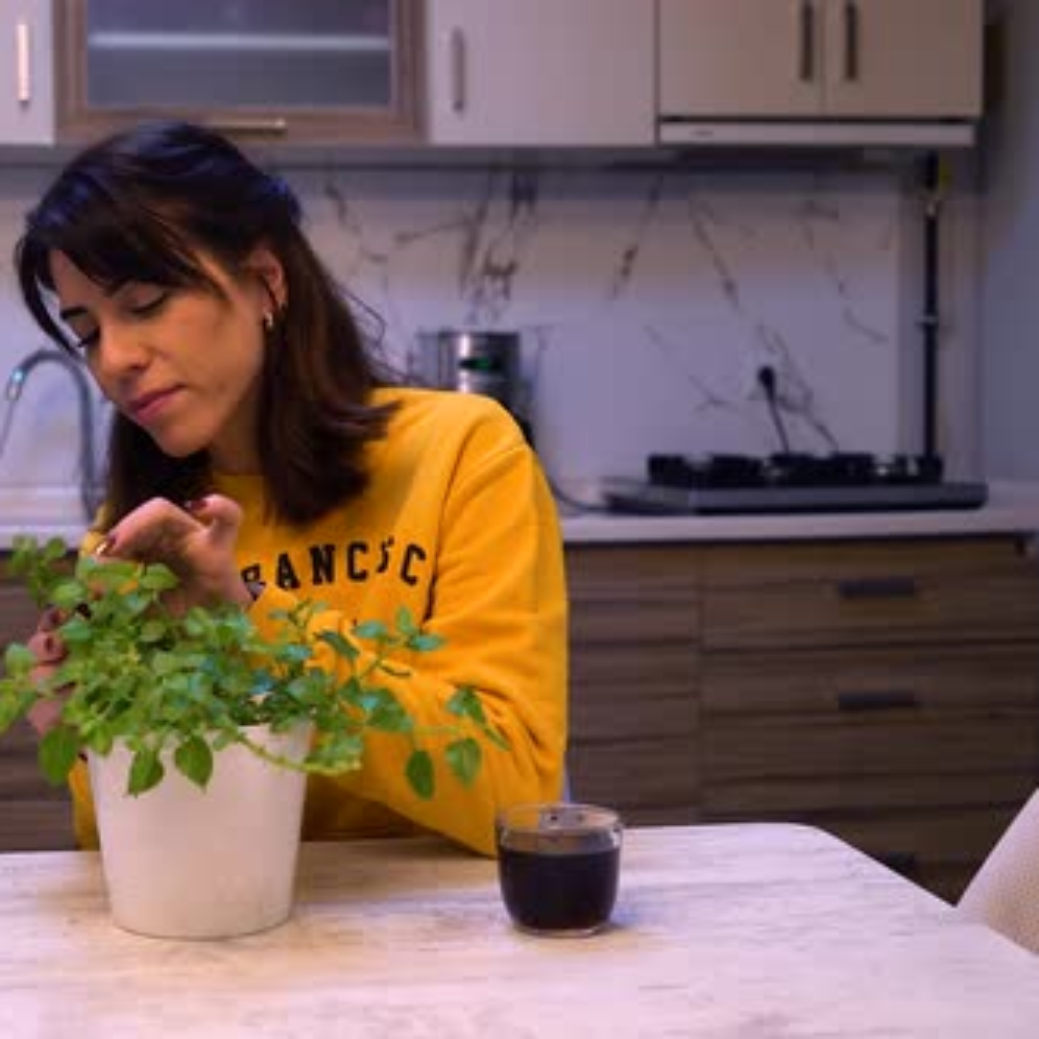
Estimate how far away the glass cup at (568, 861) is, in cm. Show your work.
Opposite edges: (559, 803), (559, 934)
True size ≈ 7.6 cm
Size in pixels = 934 - 803 = 131 px
Focal length ≈ 1760 px
Distance from the camera = focal length * true size / size in pixels = 1760 * 7.6 / 131 = 102.1 cm
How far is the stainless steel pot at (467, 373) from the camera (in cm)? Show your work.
Opposite edges: (414, 375), (525, 375)
True size ≈ 20.7 cm
Size in pixels = 525 - 414 = 111 px
Distance from the camera = focal length * true size / size in pixels = 1760 * 20.7 / 111 = 328.2 cm
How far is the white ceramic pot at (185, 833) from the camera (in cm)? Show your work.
Opposite edges: (90, 784), (306, 784)
True size ≈ 12.5 cm
Size in pixels = 306 - 90 = 216 px
Distance from the camera = focal length * true size / size in pixels = 1760 * 12.5 / 216 = 101.9 cm
